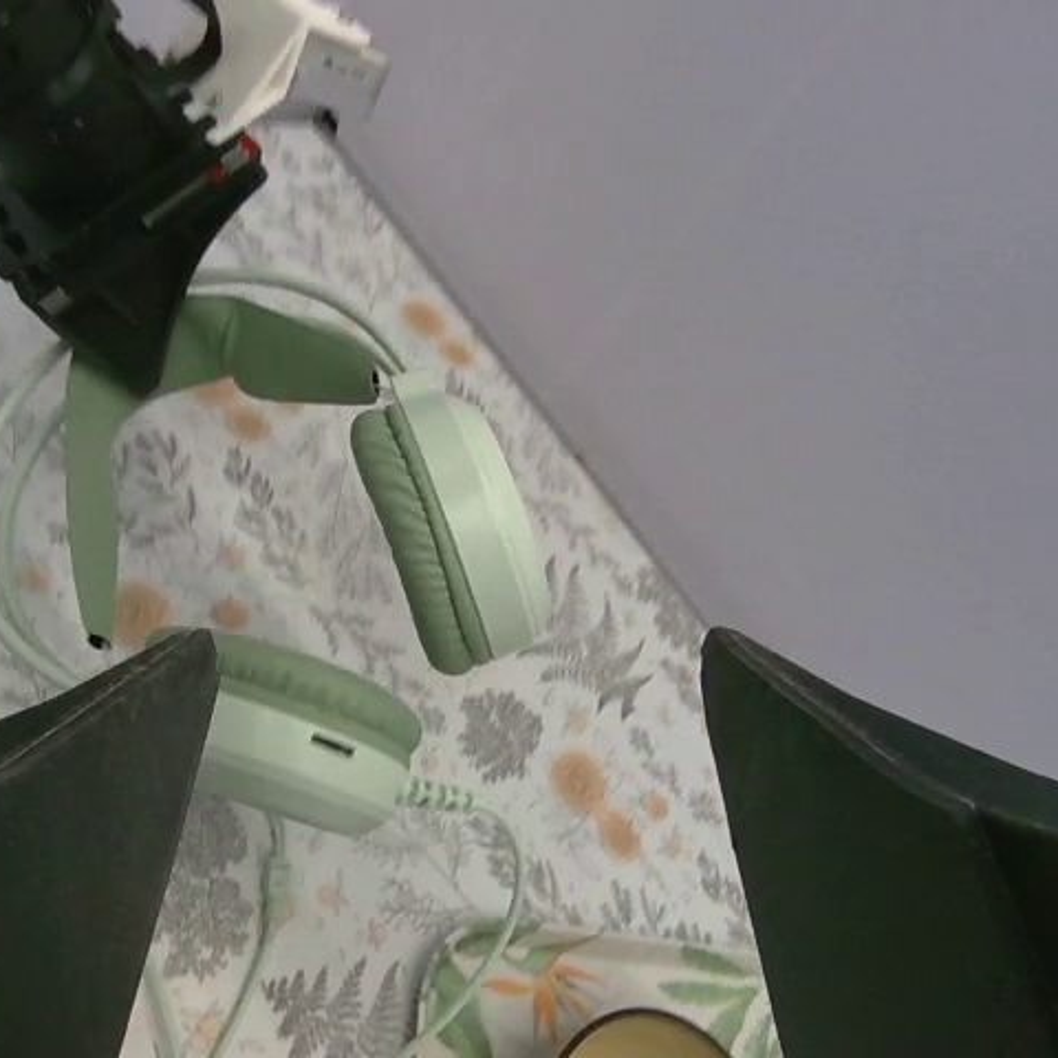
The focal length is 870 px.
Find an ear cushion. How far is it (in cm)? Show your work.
Pixel: (391, 468)
Edges: (371, 410), (467, 671)
Span in pixels = √((467 − 371)² + (671 − 410)²) = 278 px
Physical span ≈ 9.3 cm
Distance from the camera = focal length × physical span ÷ span in pixels = 870 × 9.3 ÷ 278 = 29.1 cm
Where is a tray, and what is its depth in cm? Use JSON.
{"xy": [558, 979], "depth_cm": 47.0}
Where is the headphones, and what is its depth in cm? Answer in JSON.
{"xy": [314, 743], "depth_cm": 25.1}
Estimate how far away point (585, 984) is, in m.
0.475
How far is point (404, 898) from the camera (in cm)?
46.2
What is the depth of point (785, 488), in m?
0.608
